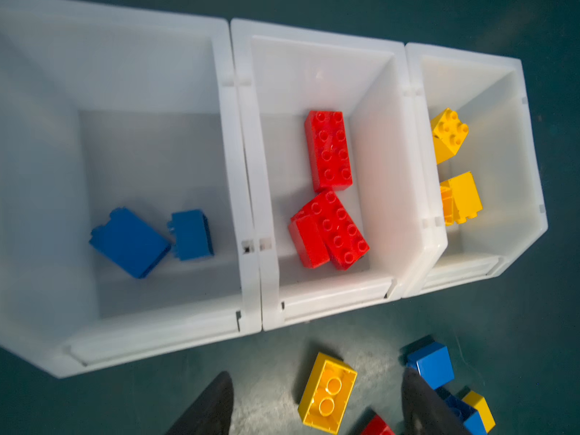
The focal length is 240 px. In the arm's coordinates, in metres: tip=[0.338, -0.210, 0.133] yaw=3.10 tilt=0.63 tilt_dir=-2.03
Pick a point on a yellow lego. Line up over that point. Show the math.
Yellow lego: at (331, 379)
Spot straight below the gripper: (282, 321)
Error right in the image ≈ 0.046 m
Error up in the image ≈ -0.053 m
Image right, in the arm's axes = (cos(yaw), sin(yaw)) = (cos(3.10), sin(3.10)) = (-0.999, 0.042)
Image up, in the arm's axes = (-sin(yaw), cos(yaw)) = (-0.042, -0.999)
Move = error right × image right + error up × image up = 0.046 × (-0.999, 0.042) + (-0.053) × (-0.042, -0.999) = (-0.044, 0.055) m
Goal = tip + move = (0.338, -0.210) + (-0.044, 0.055) = (0.294, -0.155) m
Distance to move = √((-0.044)² + 0.055²) = 0.070 m
Already lined up (within 0.02 m)? 0.070 ≥ 0.02, so no
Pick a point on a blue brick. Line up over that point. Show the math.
Blue brick: at (126, 239)
Spot straight below the gripper: (282, 321)
Error right in the image ≈ -0.106 m
Error up in the image ≈ 0.055 m
Image right, in the arm's axes = (cos(yaw), sin(yaw)) = (cos(3.10), sin(3.10)) = (-0.999, 0.042)
Image up, in the arm's axes = (-sin(yaw), cos(yaw)) = (-0.042, -0.999)
Move = error right × image right + error up × image up = -0.106 × (-0.999, 0.042) + 0.055 × (-0.042, -0.999) = (0.104, -0.059) m
Goal = tip + move = (0.338, -0.210) + (0.104, -0.059) = (0.442, -0.269) m
Distance to move = √(0.104² + (-0.059)²) = 0.120 m
Already lined up (within 0.02 m)? 0.120 ≥ 0.02, so no
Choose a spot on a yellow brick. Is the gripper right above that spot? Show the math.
Yellow brick: at (462, 185)
Spot straight below the gripper: (282, 321)
Error right in the image ≈ 0.179 m
Error up in the image ≈ 0.108 m
Image right, in the arm's axes = (cos(yaw), sin(yaw)) = (cos(3.10), sin(3.10)) = (-0.999, 0.042)
Image up, in the arm's axes = (-sin(yaw), cos(yaw)) = (-0.042, -0.999)
Move = error right × image right + error up × image up = 0.179 × (-0.999, 0.042) + 0.108 × (-0.042, -0.999) = (-0.183, -0.100) m
Goal = tip + move = (0.338, -0.210) + (-0.183, -0.100) = (0.155, -0.310) m
Distance to move = √((-0.183)² + (-0.100)²) = 0.209 m
Lined up (within 0.02 m)? 0.209 ≥ 0.02, so no
